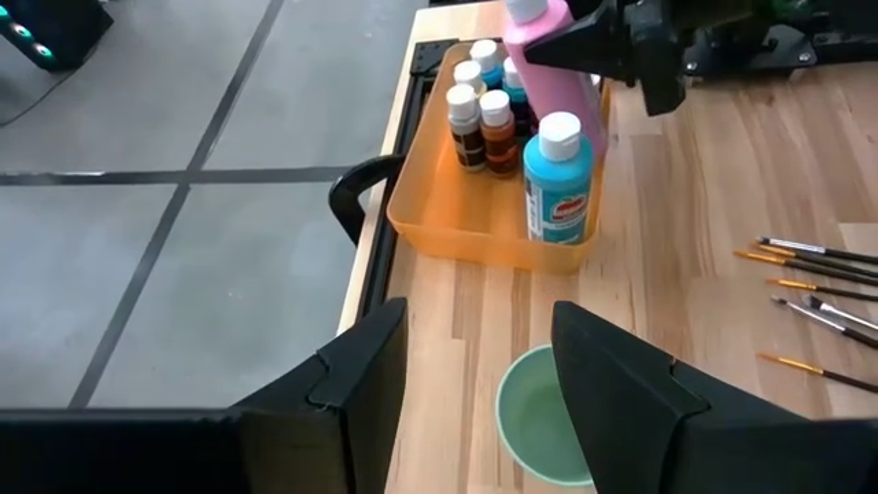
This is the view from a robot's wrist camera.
Of the orange tray seen at column 456, row 210 and the green cup seen at column 535, row 424, which is closer to the fingertips on the gripper?
green cup
The brush seen at column 852, row 334 and the pink bottle seen at column 563, row 89: which one is farther from the gripper's fingertips?
brush
